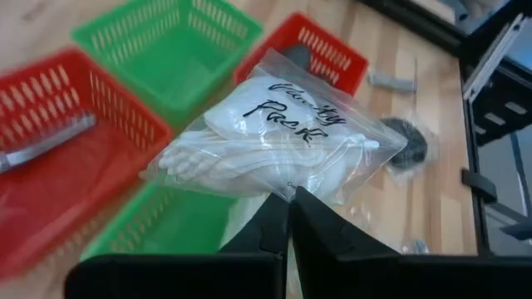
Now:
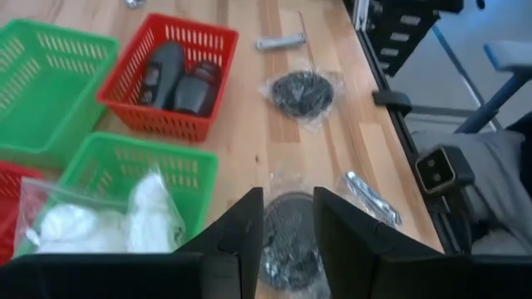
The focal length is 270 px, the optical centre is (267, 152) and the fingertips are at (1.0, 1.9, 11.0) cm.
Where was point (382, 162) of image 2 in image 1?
[453, 242]
